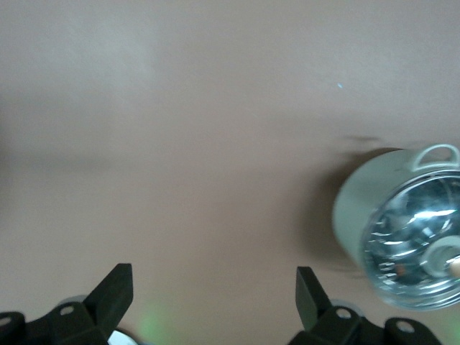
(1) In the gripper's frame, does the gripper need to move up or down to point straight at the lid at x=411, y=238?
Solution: down
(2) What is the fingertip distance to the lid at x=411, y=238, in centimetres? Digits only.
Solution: 44.1
